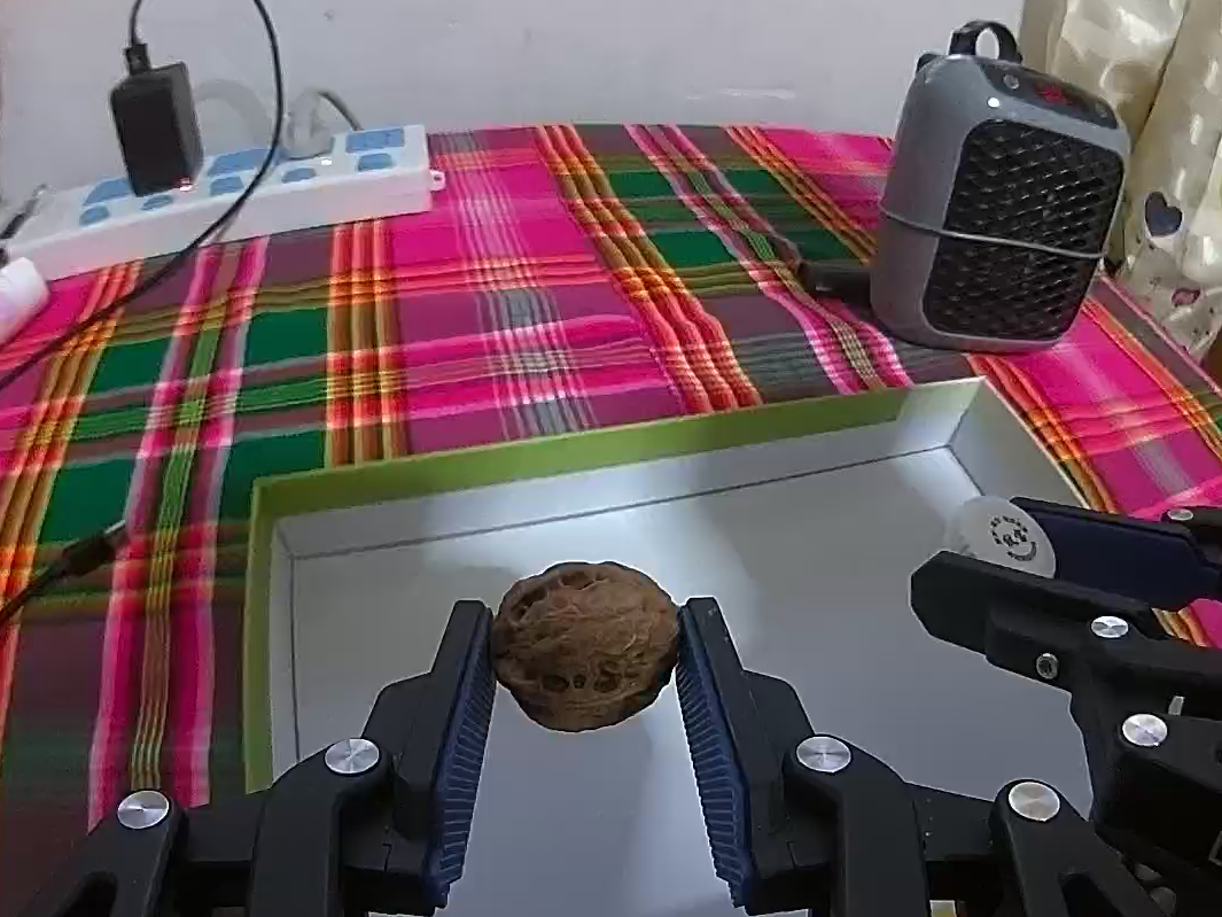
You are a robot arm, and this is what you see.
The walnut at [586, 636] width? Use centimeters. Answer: 3 cm
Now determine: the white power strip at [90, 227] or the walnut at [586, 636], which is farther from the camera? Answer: The white power strip
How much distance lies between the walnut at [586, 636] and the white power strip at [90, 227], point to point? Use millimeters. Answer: 361 mm
